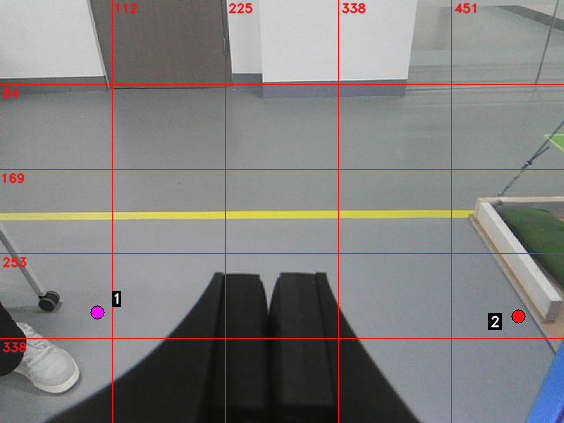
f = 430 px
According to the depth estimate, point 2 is 1.24 m from the camera.
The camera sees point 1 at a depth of 1.32 m.
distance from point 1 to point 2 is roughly 1.22 m
